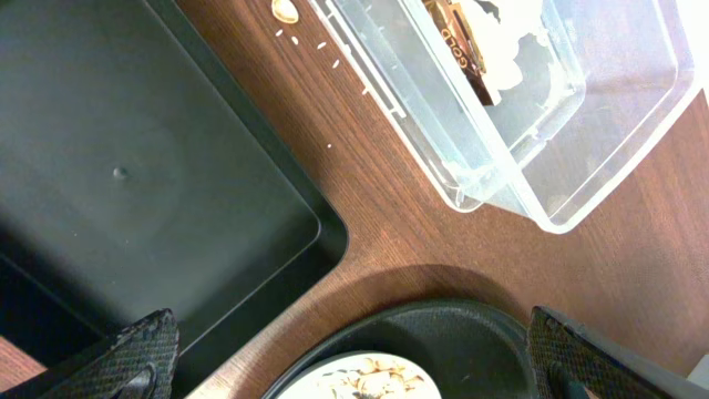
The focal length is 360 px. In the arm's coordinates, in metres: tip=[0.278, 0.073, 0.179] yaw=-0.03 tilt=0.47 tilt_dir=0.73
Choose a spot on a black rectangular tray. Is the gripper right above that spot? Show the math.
Black rectangular tray: at (168, 214)
Where the gripper would land: (266, 212)
Offset right in the picture ≈ -0.066 m
Offset up in the picture ≈ 0.002 m
Picture right, in the arm's axes = (cos(yaw), sin(yaw)) = (cos(-0.03), sin(-0.03)) = (1.000, -0.030)
Picture up, in the arm's axes = (-sin(yaw), cos(yaw)) = (0.030, 1.000)
Move = offset right × picture right + offset up × picture up = -0.066 × (1.000, -0.030) + 0.002 × (0.030, 1.000) = (-0.066, 0.004) m
Goal = tip + move = (0.278, 0.073) + (-0.066, 0.004) = (0.212, 0.077) m
Distance to move = √((-0.066)² + 0.004²) = 0.066 m
Lined up (within 0.02 m)? 0.066 ≥ 0.02, so no
